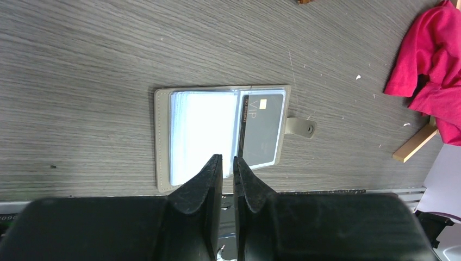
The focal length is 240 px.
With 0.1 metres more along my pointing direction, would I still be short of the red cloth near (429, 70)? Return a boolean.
True
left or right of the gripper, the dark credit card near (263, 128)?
Right.
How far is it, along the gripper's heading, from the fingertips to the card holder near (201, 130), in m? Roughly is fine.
0.07 metres.
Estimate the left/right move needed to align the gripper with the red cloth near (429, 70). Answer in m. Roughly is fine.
Right by 0.33 metres.
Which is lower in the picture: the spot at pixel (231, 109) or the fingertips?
The fingertips.
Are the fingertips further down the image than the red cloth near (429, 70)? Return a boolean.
True.
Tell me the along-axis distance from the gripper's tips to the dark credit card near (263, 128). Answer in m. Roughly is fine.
0.10 metres.
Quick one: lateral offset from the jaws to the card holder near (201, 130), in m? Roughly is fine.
Left by 0.03 metres.
